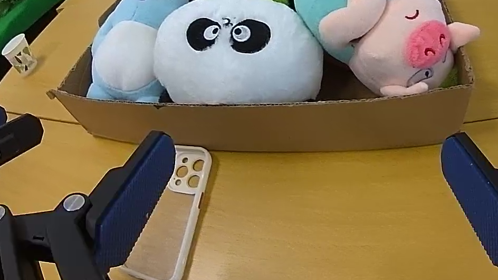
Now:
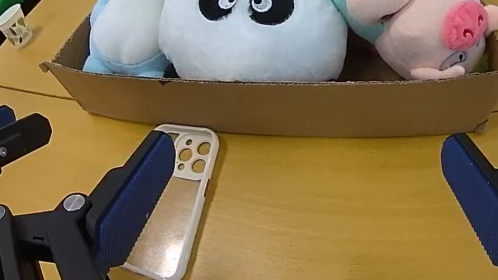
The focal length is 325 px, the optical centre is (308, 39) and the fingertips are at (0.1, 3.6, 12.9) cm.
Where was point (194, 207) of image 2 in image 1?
[189, 218]
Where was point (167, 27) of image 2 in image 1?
[160, 57]
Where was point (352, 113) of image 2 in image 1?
[328, 129]
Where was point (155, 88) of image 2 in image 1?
[152, 112]
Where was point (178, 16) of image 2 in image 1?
[169, 47]
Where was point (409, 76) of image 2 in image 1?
[378, 94]
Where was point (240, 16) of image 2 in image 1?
[222, 46]
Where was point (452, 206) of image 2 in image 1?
[430, 213]
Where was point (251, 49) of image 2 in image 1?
[233, 76]
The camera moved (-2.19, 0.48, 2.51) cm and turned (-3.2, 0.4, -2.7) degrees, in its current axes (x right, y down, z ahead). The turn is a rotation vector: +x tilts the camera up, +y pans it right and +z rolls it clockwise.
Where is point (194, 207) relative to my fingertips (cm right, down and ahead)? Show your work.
In image 1: (189, 218)
Lens distortion: too large to triangulate
Depth ≈ 22.9 cm
Right of the camera ≈ -9.3 cm
Down from the camera ≈ 13.8 cm
From the fingertips = (right, down, depth) − fingertips = (-9.3, 13.8, 22.9) − (0.1, 3.6, 12.9) = (-9.4, 10.2, 10.0) cm
Between the fingers? no
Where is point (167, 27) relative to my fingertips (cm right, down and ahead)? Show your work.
In image 1: (160, 57)
Lens distortion: too large to triangulate
Depth ≈ 25.4 cm
Right of the camera ≈ -11.8 cm
Down from the camera ≈ -1.0 cm
From the fingertips = (right, down, depth) − fingertips = (-11.8, -1.0, 25.4) − (0.1, 3.6, 12.9) = (-11.9, -4.6, 12.5) cm
Between the fingers? no
